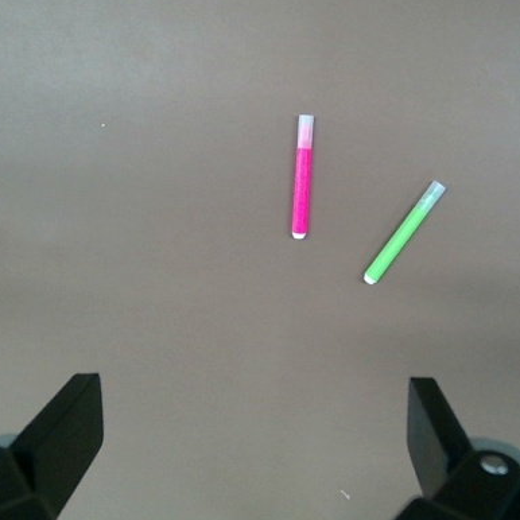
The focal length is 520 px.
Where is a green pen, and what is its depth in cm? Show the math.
Position in the image: (404, 233)
Endpoints: (366, 283), (440, 184)
Span in pixels = sqrt((440 - 366)^2 + (283 - 184)^2) = 124 px
Physical span ≈ 13.5 cm
Depth = focal length * physical span / span in pixels = 520 * 13.5 / 124 = 56.6 cm
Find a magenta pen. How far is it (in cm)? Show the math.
Position in the image: (303, 178)
Endpoints: (299, 239), (306, 115)
Span in pixels = sqrt((306 - 299)^2 + (239 - 115)^2) = 124 px
Physical span ≈ 13.4 cm
Depth = focal length * physical span / span in pixels = 520 * 13.4 / 124 = 56.2 cm
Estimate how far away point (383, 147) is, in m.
0.56
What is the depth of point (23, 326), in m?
0.59
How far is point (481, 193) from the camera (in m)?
0.57
